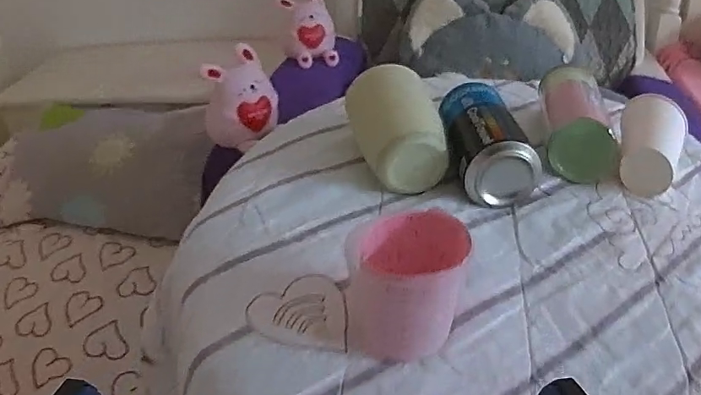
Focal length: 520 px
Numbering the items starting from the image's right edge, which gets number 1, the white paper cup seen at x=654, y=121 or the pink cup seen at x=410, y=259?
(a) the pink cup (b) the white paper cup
(b) the white paper cup
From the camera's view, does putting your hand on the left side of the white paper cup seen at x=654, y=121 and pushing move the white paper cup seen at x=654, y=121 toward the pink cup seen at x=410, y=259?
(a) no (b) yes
(a) no
